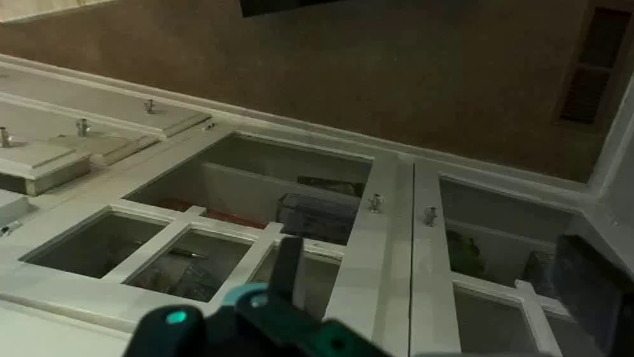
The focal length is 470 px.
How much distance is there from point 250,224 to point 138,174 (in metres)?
0.23

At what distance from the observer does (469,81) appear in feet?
4.15

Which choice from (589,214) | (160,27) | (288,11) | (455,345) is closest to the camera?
(455,345)

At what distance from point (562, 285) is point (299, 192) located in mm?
888

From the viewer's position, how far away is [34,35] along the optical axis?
1.47 metres

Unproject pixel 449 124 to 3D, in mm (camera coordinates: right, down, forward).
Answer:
(379, -155, 1321)

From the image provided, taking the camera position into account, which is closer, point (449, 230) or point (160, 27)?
point (449, 230)

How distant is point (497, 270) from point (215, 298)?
2.159ft

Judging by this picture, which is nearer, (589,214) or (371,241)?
(371,241)

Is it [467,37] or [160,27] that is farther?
[160,27]

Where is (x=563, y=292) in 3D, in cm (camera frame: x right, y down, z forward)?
(8.2, 3.8, 14.9)

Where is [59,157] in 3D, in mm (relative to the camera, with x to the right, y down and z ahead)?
(-425, -34, 800)

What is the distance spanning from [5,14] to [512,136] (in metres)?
1.18

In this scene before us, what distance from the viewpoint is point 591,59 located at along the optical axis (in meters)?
1.20

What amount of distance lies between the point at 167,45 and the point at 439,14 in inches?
30.54

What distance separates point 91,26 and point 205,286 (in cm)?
110.5

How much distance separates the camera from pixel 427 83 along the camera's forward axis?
4.230 ft

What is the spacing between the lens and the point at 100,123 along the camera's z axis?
3.553ft

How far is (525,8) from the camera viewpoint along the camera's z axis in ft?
3.86

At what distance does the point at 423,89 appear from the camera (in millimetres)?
1297

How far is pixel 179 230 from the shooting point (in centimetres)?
72.2

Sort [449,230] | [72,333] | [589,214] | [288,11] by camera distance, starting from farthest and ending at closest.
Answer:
1. [288,11]
2. [589,214]
3. [449,230]
4. [72,333]

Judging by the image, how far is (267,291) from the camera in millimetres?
120
